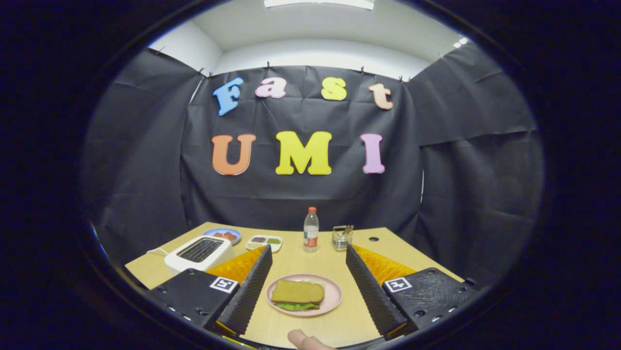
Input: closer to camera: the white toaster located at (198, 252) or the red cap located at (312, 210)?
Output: Going with the white toaster.
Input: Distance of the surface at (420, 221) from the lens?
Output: Depth: 92.9 cm.
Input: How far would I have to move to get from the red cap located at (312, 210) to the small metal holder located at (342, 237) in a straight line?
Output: Roughly 20.0 cm.
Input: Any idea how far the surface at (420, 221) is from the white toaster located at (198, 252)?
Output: Close to 127.3 cm.
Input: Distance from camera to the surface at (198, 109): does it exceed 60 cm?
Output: Yes.
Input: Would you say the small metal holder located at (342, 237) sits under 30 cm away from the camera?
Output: No.
